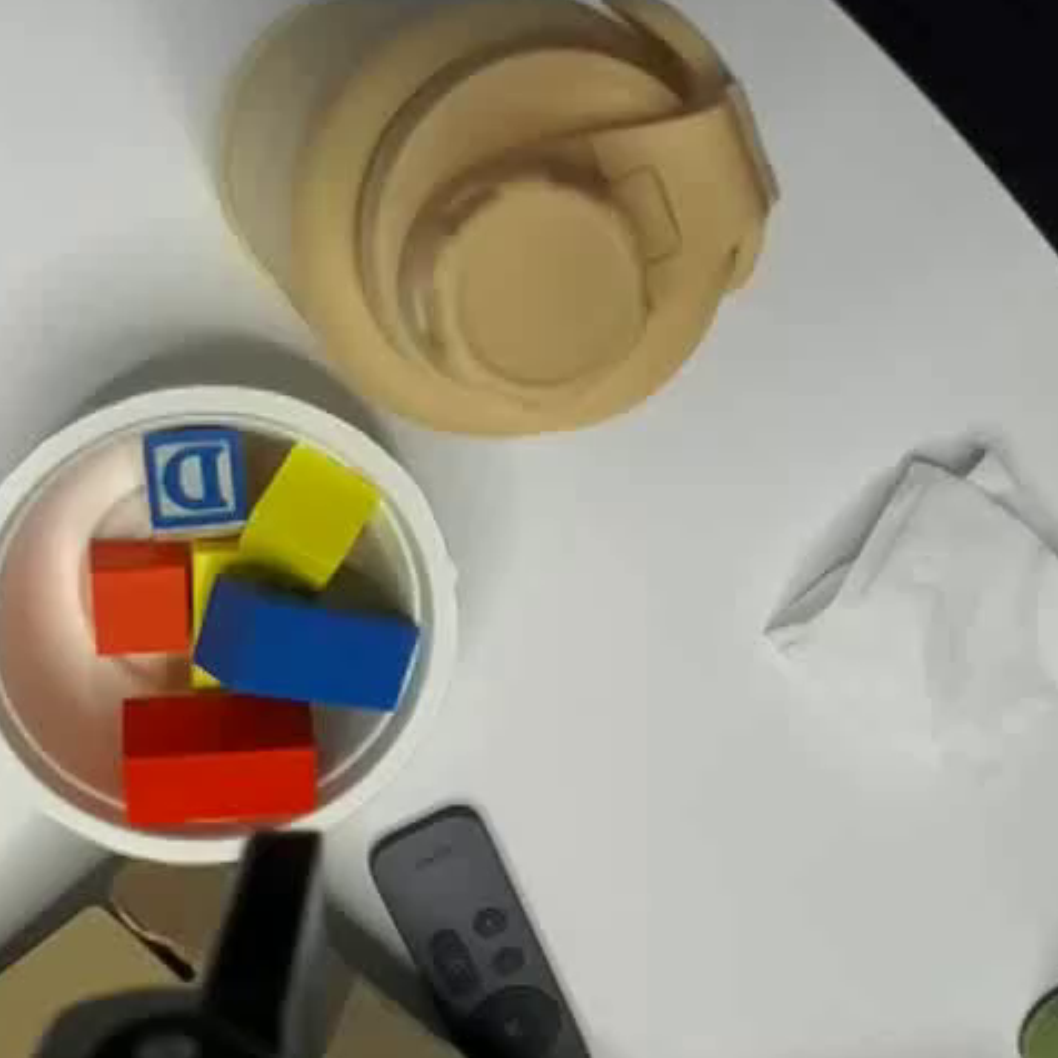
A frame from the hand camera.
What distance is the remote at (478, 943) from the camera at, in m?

Approximately 0.632 m

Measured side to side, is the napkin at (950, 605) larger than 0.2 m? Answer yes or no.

No

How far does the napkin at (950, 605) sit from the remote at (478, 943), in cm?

Approximately 21.7 cm

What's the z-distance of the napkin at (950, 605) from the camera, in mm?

Approximately 595 mm

